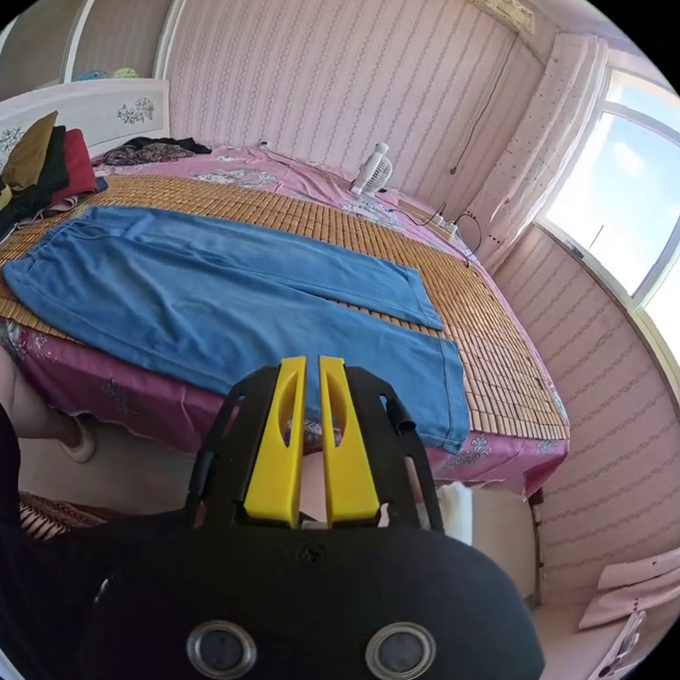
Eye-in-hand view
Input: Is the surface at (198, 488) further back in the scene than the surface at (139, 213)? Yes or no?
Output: no
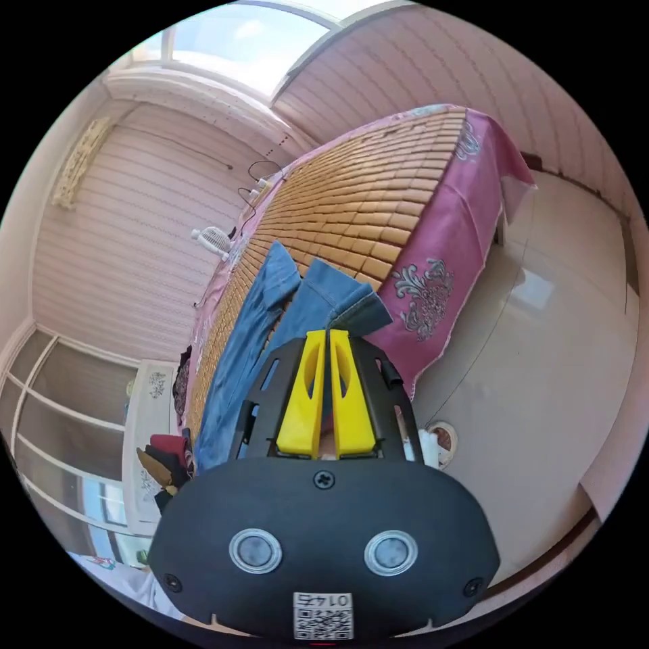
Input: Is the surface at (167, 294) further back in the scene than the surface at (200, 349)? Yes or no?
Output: yes
